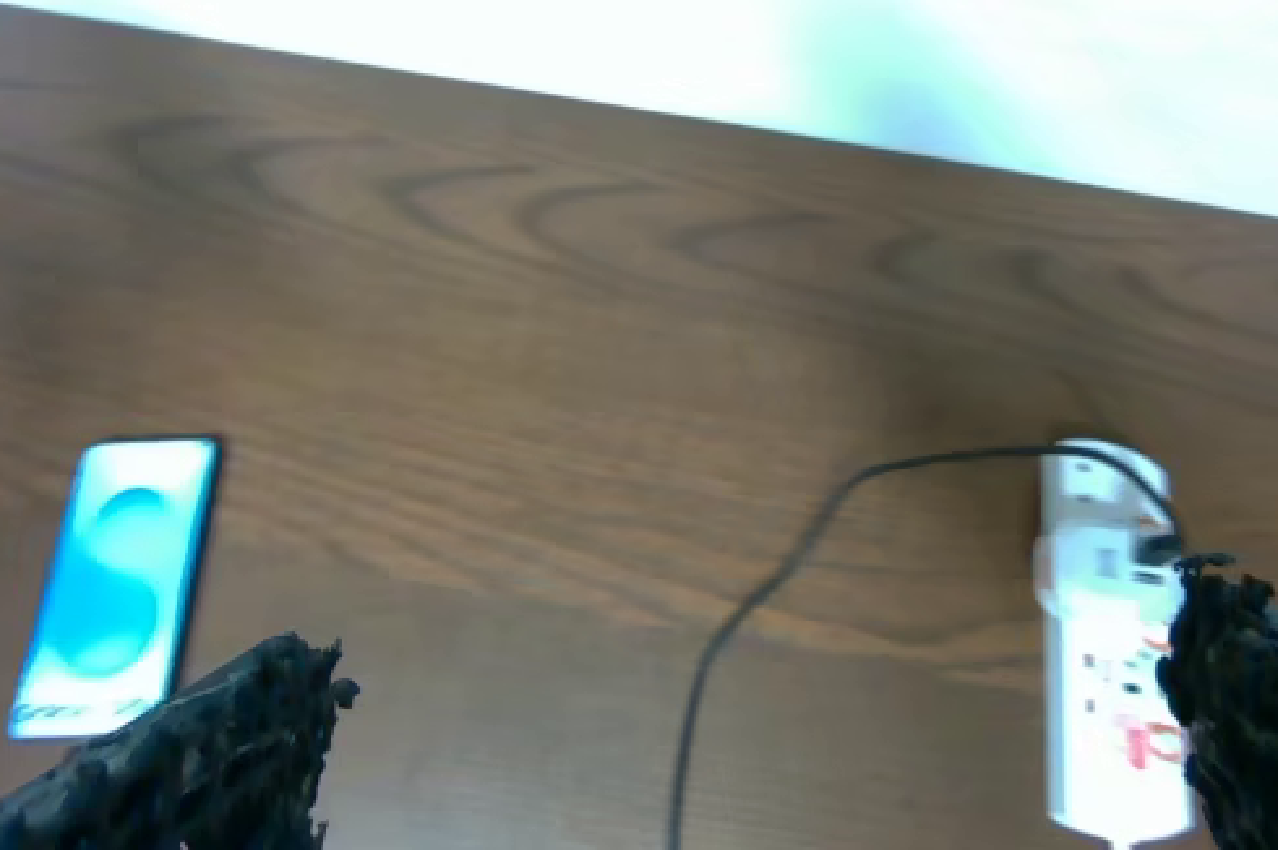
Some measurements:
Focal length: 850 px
To push the white power strip off the nearer of the photo's left and right edges, which side of it do I poke, right or left?
1. left 2. right
1

If the wrist camera were aimed at the phone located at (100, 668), which way should it pan to aim at the white power strip, right or left?
1. right 2. left
1

